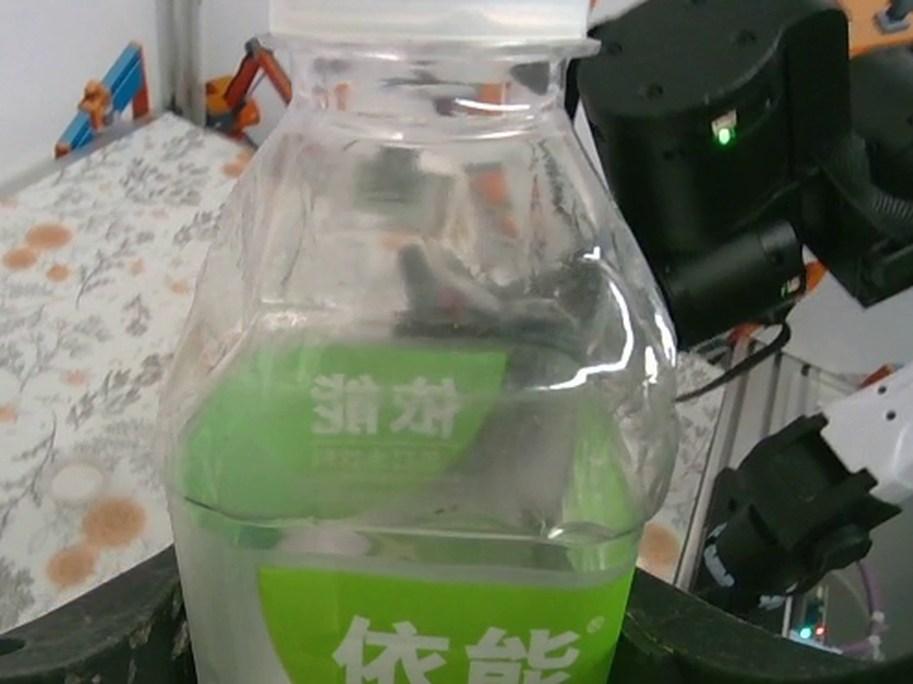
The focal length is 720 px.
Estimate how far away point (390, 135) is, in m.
0.082
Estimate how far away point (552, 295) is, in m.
0.081
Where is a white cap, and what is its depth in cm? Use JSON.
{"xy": [334, 10], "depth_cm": 7.4}
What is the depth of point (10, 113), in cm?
71.8
